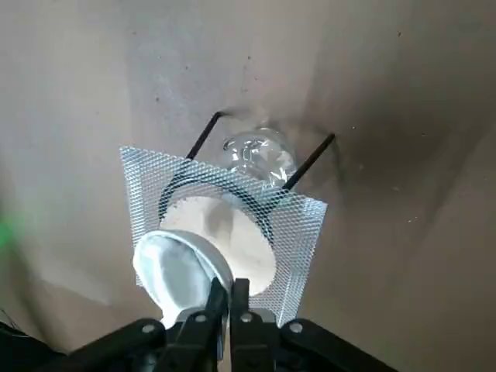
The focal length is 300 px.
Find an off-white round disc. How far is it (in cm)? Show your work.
Pixel: (209, 217)
Edges: (177, 201), (274, 274)
Apparent size = √((274 − 177)² + (274 − 201)²) = 121 px
True size ≈ 7.4 cm
Distance = focal length × true size / apparent size = 300 × 7.4 / 121 = 18.3 cm
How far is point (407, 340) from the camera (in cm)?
35.5
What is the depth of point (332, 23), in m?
0.224
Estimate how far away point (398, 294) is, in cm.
32.6
